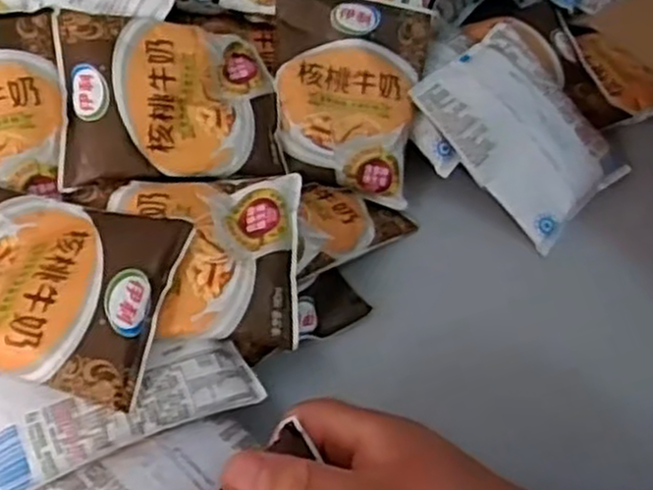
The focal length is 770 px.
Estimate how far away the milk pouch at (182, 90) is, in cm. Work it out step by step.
Endpoints: (64, 100), (276, 100)
Physical span ≈ 12.0 cm
Span in pixels = 276 - 64 = 212 px
Depth = focal length × physical span / span in pixels = 770 × 12.0 / 212 = 43.6 cm
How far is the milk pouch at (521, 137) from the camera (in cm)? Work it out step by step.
Endpoints: (454, 58), (581, 210)
Physical span ≈ 12.5 cm
Span in pixels = √((581 - 454)² + (210 - 58)²) = 198 px
Depth = focal length × physical span / span in pixels = 770 × 12.5 / 198 = 48.6 cm
